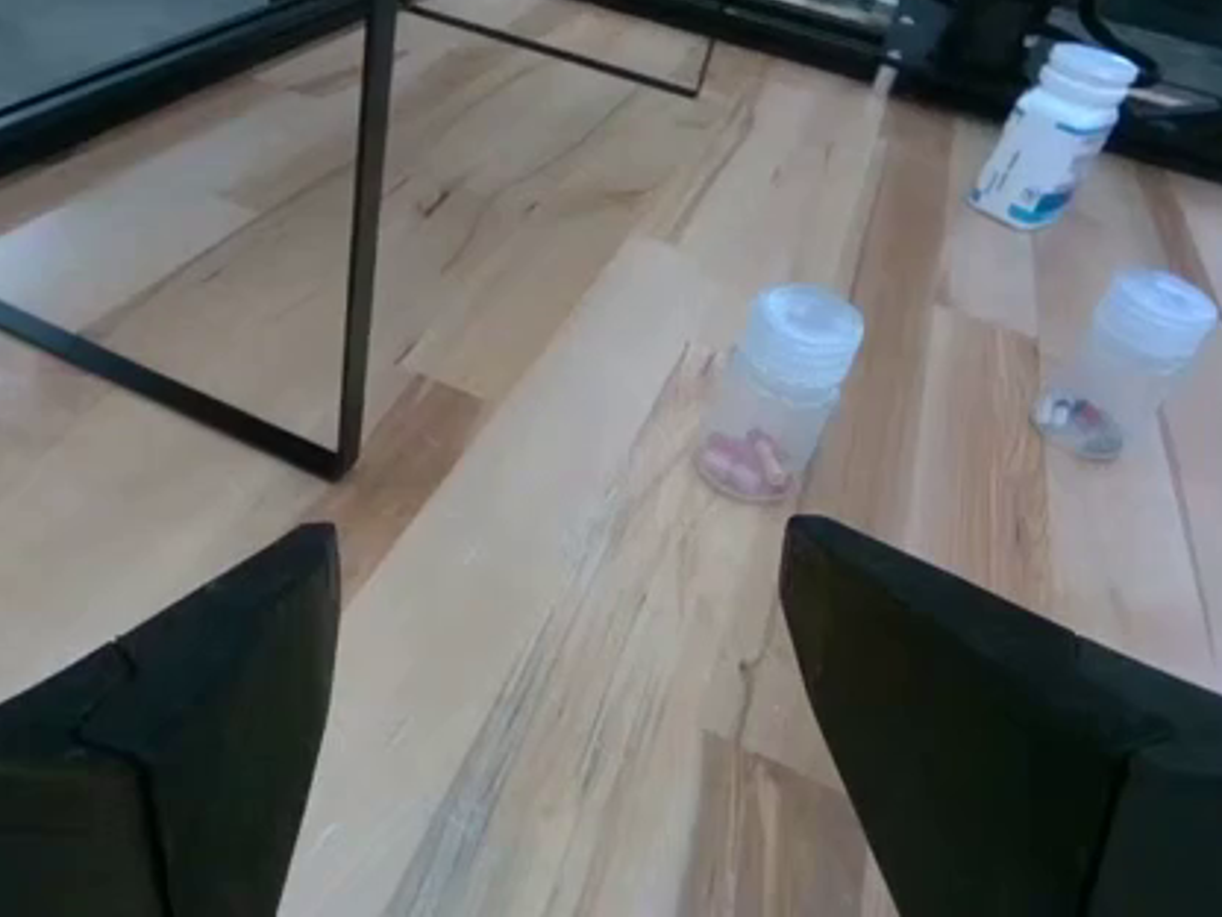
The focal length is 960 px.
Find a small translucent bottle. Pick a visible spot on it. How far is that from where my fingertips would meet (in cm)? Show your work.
Where the fingertips would meet: pixel (561, 565), depth ~ 11.0 cm
Small translucent bottle: pixel (794, 357), depth ~ 26.7 cm
Ahead = object depth - fingertip depth = 26.7 - 11.0 = 15.7 cm
Right of the fingertips ~ 8.0 cm
Down from the fingertips ~ -3.1 cm
Straight-line distance = sqrt(ahead**2 + right**2 + down**2) = sqrt(15.7**2 + 8.0**2 + (-3.1)**2) = 17.9 cm
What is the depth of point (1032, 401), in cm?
36.6
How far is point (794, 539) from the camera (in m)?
0.103
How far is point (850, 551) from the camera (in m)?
0.094
